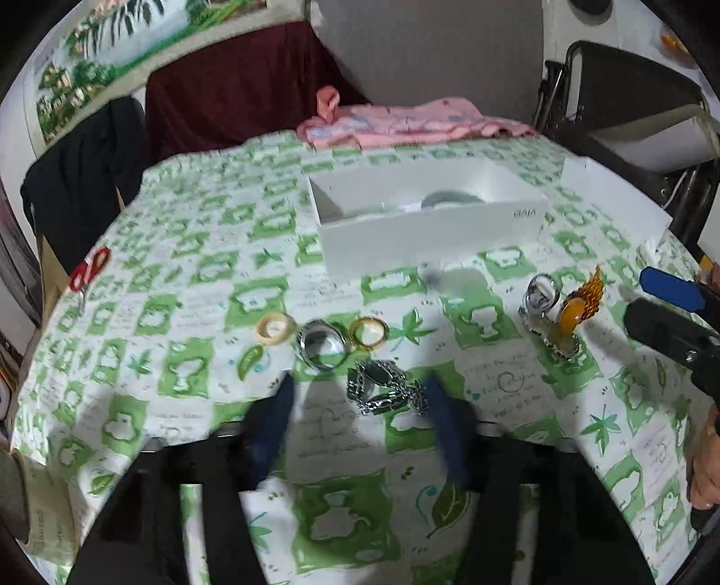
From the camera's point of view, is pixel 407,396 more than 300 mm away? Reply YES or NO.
NO
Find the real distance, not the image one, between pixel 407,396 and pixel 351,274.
9.1 cm
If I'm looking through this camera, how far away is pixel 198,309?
18.0 cm
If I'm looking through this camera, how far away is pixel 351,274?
18.5 cm
